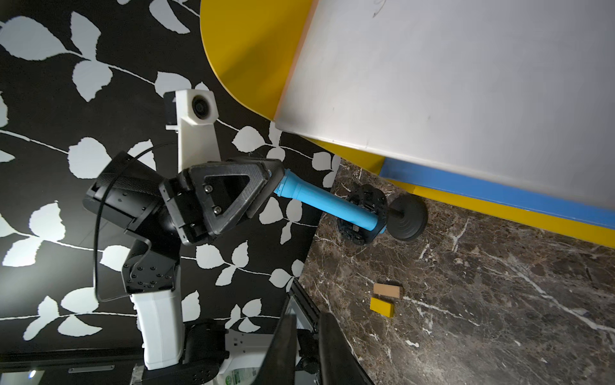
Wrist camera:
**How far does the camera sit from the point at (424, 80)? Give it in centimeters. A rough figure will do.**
around 10cm

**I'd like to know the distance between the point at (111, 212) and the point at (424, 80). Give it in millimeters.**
around 300mm

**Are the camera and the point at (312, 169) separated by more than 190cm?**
nope

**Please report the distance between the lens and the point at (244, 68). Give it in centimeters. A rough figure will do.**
around 31cm

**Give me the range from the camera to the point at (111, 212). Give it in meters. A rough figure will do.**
around 0.23m

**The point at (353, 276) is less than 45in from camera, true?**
yep

